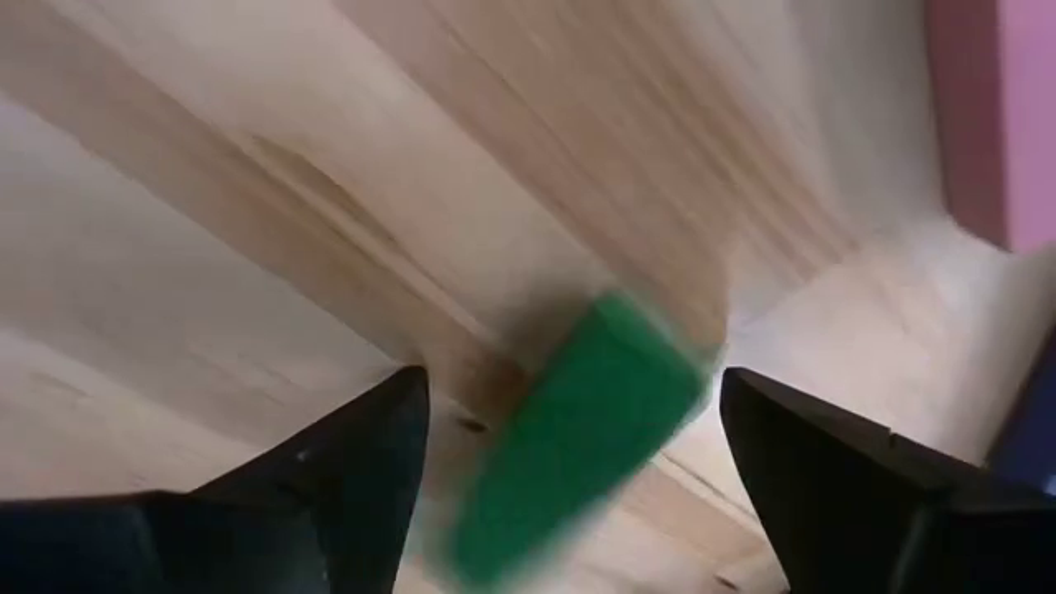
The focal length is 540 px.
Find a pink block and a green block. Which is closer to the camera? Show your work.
Pink block: at (999, 114), depth ~ 7.6 cm
Green block: at (568, 438), depth ~ 11.3 cm
Compare the depths: 7.6 < 11.3
Closer to the camera: pink block
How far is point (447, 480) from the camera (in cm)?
13.0
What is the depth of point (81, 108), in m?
0.08
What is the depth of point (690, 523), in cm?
14.5
